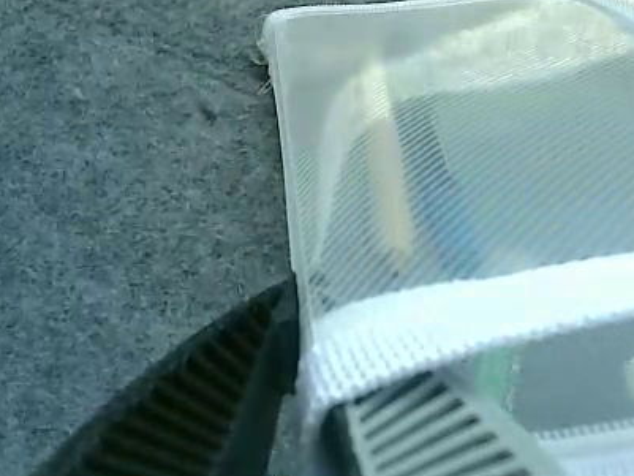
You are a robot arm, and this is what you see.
(1) which is nearer, pixel (x=113, y=179) or the pen at pixel (x=386, y=173)
Solution: pen at pixel (x=386, y=173)
(2) How far is the pen at pixel (x=386, y=173) from pixel (x=86, y=312)? (Unit: cm) Digits only.
Solution: 12.8
(3) Give me the depth of pixel (x=372, y=435). (Unit: cm) Digits only.
Solution: 9.5
